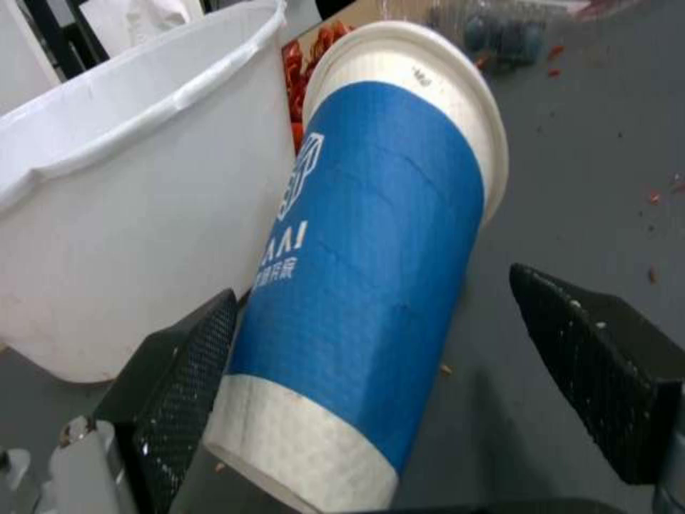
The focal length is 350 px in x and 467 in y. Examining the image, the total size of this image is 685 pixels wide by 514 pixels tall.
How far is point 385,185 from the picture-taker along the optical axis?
0.107 m

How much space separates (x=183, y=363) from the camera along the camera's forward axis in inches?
3.50

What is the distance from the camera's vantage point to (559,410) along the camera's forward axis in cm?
12.3

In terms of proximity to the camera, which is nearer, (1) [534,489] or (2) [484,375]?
(1) [534,489]

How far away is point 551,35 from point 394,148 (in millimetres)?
257

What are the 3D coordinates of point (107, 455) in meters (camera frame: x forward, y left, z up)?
(0.068, 0.046, -0.029)

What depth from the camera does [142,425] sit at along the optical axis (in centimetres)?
7.3

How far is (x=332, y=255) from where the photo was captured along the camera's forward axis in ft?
0.330

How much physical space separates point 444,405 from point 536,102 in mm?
199

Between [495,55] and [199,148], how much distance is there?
0.891ft

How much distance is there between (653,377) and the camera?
70mm

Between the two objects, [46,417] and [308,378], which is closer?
[308,378]

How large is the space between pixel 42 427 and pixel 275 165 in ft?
0.566

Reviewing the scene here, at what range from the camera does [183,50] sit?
0.287 meters

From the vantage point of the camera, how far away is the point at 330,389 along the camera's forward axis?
91 millimetres

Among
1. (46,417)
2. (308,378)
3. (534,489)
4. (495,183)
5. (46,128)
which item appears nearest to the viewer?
(308,378)

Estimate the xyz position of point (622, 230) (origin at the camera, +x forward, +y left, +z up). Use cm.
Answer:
(16.2, -13.3, 1.1)

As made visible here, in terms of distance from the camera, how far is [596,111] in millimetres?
224

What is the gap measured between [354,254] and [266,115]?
0.086m

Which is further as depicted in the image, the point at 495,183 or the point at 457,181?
the point at 495,183

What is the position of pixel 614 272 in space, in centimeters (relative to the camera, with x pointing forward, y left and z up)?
(15.0, -11.9, -0.4)

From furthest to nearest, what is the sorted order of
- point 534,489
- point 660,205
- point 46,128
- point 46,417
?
point 46,128, point 46,417, point 660,205, point 534,489

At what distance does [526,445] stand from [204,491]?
126 millimetres
